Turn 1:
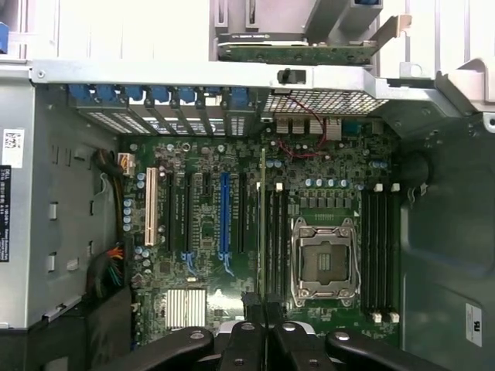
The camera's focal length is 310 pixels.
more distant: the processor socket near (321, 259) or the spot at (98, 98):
processor socket near (321, 259)
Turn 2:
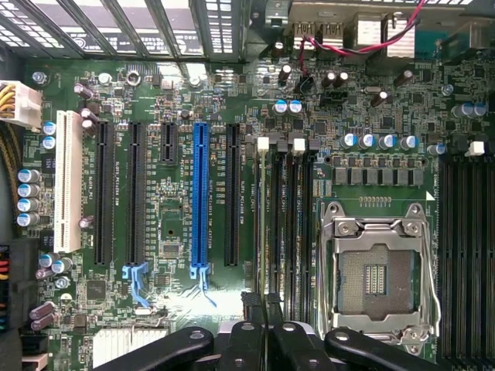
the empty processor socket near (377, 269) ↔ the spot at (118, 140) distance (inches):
8
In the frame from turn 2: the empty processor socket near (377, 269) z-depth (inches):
8
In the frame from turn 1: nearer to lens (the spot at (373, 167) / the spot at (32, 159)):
spot at (32, 159)
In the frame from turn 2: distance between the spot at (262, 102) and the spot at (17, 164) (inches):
6
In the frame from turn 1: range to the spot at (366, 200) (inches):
14
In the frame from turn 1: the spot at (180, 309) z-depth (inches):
13
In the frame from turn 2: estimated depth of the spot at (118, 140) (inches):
8
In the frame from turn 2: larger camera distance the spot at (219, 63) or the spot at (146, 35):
spot at (219, 63)
